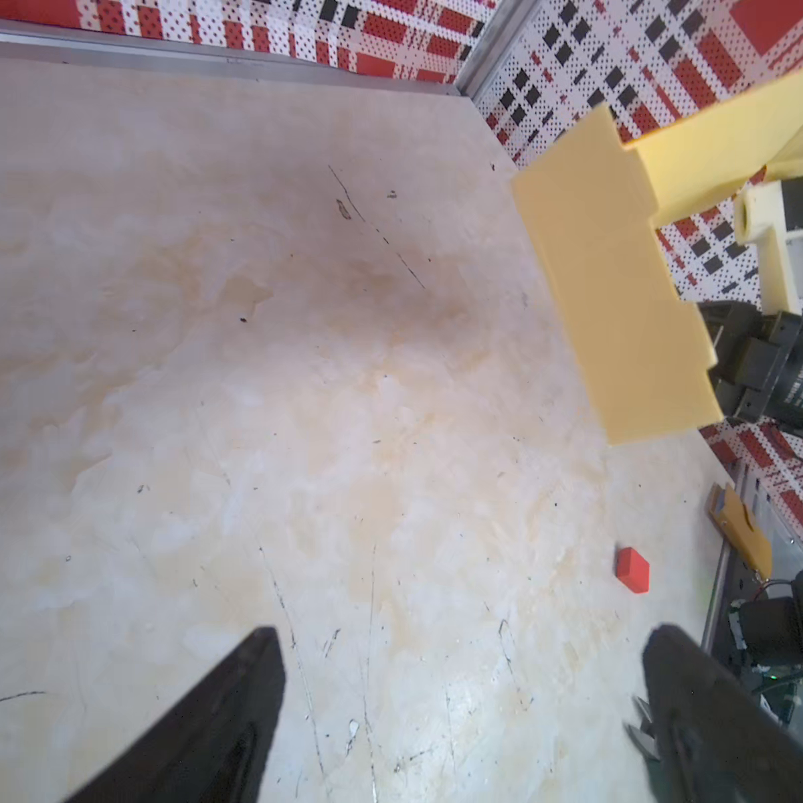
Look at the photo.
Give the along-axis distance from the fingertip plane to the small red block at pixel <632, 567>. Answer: 26.4 centimetres.
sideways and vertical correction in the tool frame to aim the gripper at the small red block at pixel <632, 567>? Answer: The gripper should go 16.7 centimetres to the right and 25.3 centimetres down.
